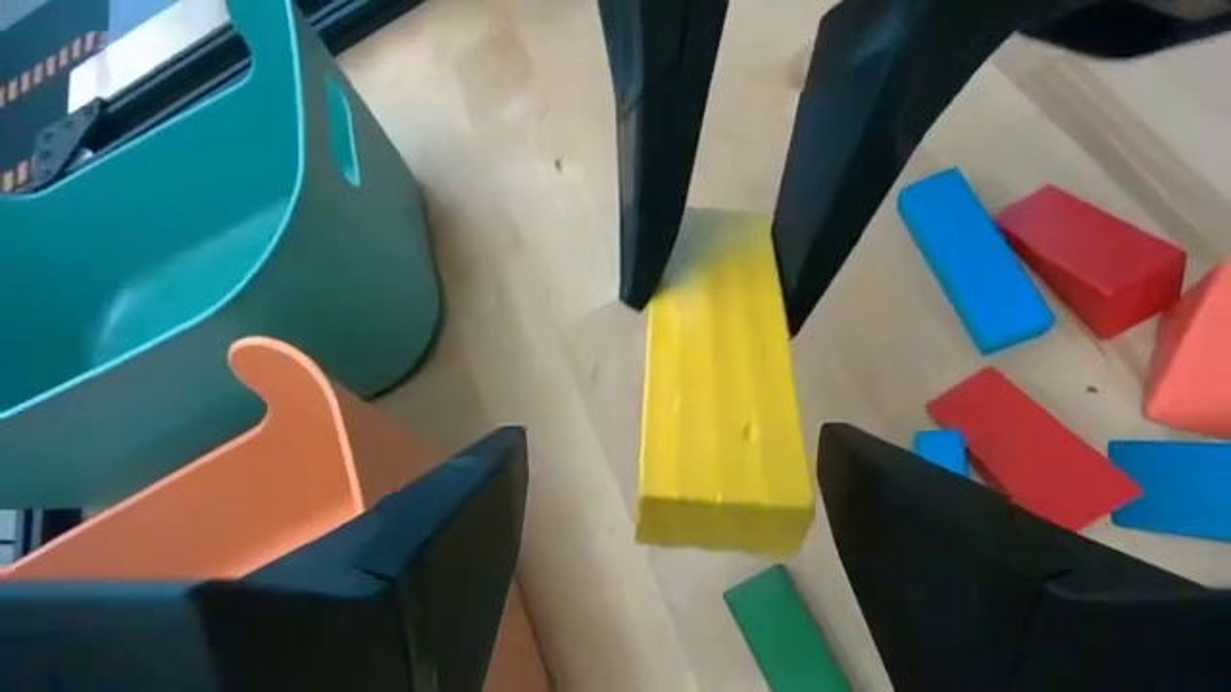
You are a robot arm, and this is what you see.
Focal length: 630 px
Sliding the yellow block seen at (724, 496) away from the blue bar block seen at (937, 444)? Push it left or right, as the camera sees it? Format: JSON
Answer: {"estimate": "left"}
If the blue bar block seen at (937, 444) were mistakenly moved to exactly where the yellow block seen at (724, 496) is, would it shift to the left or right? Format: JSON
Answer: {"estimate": "left"}
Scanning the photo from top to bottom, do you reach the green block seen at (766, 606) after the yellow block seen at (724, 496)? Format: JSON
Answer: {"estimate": "yes"}
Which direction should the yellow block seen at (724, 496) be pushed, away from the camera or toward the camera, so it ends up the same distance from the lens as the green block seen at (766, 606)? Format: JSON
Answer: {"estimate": "away from the camera"}
